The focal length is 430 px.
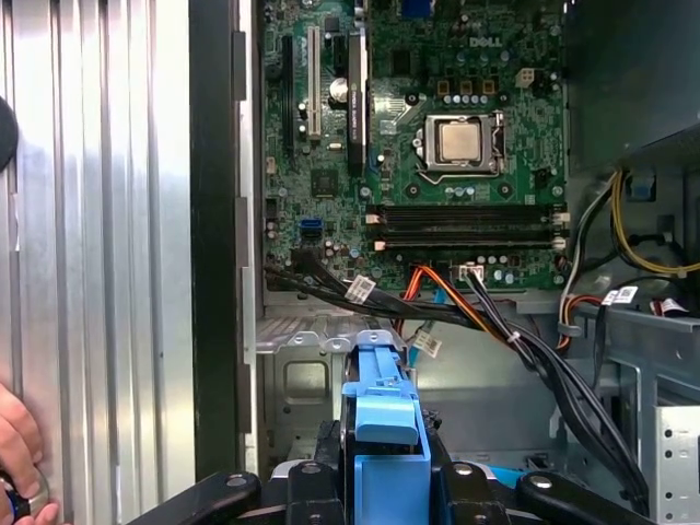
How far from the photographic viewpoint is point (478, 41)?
35.1 centimetres

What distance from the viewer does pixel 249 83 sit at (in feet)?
0.653

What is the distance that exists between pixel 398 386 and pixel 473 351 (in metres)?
0.239

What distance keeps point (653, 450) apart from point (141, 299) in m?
0.365

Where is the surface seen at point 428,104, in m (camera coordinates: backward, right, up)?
(-0.351, 0.063, 0.133)

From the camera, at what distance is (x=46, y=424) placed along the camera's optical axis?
362 mm

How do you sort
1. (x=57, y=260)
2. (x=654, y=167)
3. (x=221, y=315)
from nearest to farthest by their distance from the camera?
(x=221, y=315) < (x=654, y=167) < (x=57, y=260)

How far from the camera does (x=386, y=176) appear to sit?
0.350 m

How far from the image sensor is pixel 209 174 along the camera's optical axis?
0.620 ft

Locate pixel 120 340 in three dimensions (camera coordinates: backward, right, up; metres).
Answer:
(-0.363, -0.194, -0.062)

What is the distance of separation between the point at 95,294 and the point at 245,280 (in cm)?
23.5

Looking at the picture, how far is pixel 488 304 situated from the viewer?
0.303m

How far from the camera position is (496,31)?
1.153 ft

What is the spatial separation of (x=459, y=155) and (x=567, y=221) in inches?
4.17

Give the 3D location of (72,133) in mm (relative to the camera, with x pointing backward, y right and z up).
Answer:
(-362, -235, 113)

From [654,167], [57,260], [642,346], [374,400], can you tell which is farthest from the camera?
[57,260]

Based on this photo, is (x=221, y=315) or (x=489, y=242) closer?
(x=221, y=315)

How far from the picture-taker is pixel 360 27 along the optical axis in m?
0.284

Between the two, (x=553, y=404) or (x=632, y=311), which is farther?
(x=553, y=404)

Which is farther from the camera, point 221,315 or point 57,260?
point 57,260

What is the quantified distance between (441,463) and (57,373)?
36.8 cm

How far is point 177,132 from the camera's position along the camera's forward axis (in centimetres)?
36.3

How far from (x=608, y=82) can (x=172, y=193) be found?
34.8cm
